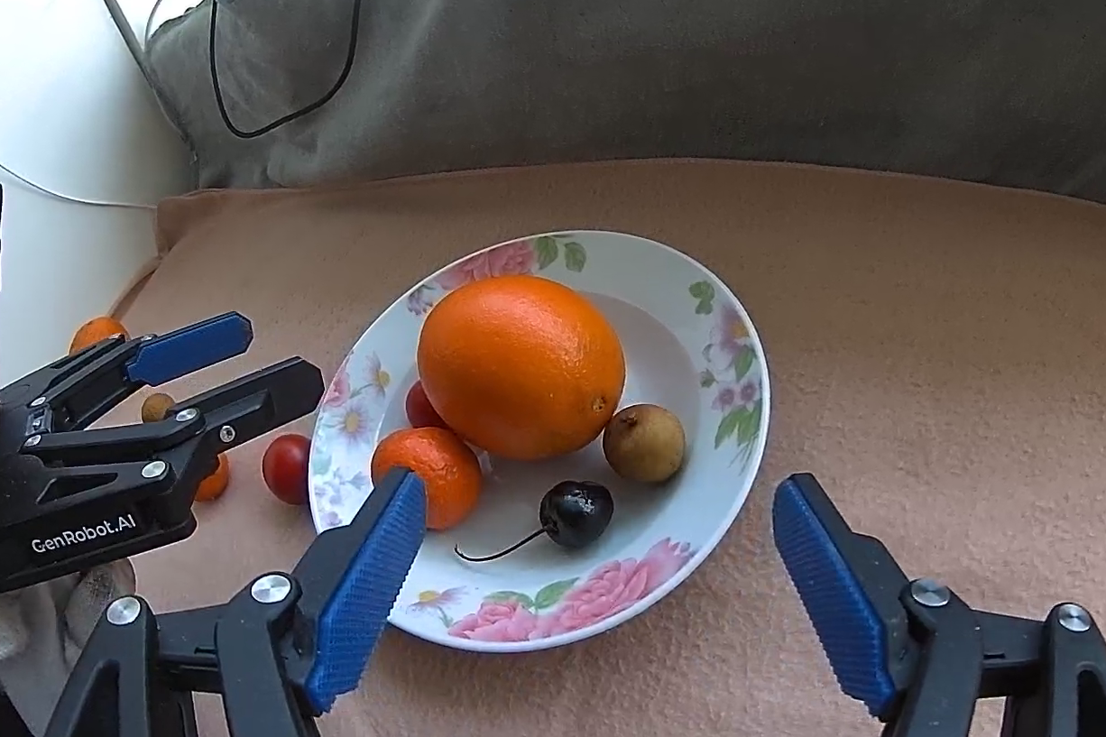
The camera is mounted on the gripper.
Query: Which way must the camera pan, right or left, for the red tomato @ (287, 456) to leave the frame without ever passing the middle?
Result: right
Query: Suppose the camera were aimed squarely at the red tomato @ (287, 456). Which way, right or left, should it pan to center the brown fruit @ (643, 445)?
Result: right
